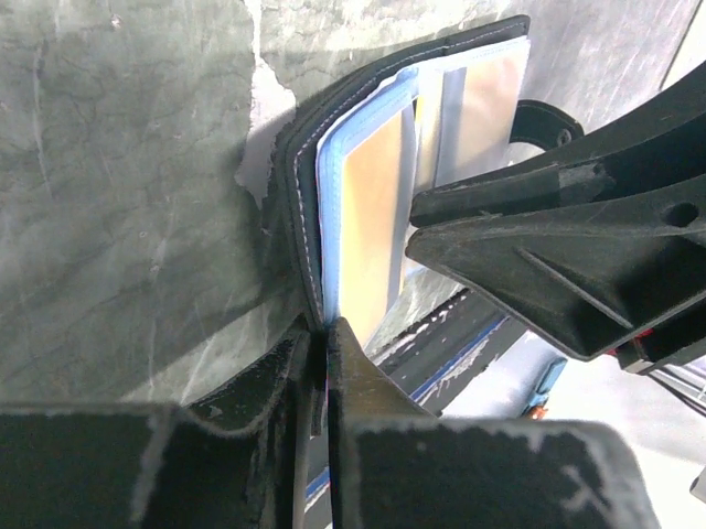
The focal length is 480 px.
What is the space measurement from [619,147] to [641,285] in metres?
0.047

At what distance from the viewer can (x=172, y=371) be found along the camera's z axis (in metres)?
0.140

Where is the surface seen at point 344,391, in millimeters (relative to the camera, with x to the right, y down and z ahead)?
(-2, 23, 87)

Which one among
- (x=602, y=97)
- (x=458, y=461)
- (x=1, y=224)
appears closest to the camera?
(x=458, y=461)

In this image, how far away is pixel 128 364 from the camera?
126mm

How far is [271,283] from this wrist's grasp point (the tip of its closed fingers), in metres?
0.022

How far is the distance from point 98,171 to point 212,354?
7.1 centimetres

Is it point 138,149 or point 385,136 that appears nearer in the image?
point 138,149

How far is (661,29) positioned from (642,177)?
0.969ft

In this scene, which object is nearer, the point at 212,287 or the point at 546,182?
the point at 212,287

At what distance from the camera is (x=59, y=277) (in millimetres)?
102

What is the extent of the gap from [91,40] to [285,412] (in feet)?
0.253

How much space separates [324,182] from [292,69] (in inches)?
1.32

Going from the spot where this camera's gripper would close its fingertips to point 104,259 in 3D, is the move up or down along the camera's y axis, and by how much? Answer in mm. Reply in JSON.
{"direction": "up", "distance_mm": 20}

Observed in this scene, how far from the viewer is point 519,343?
0.482 metres

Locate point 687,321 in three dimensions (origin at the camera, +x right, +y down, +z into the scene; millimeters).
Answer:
(115, 19, 164)

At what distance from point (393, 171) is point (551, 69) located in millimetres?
150

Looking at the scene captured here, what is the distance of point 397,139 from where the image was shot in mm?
152

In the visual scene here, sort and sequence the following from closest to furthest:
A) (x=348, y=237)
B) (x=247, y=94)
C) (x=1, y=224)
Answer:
(x=1, y=224) → (x=247, y=94) → (x=348, y=237)

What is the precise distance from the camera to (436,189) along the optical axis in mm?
181

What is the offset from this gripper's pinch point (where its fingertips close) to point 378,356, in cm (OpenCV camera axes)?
(2.3, 2.9, 9.6)

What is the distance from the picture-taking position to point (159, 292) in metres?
0.124

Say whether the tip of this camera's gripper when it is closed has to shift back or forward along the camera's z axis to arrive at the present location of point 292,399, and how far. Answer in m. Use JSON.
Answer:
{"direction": "back", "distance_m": 0.056}

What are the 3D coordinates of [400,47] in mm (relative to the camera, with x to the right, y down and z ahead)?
(15, -69, 153)

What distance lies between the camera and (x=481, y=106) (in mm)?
191

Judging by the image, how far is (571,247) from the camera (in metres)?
0.156

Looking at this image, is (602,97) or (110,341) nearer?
(110,341)
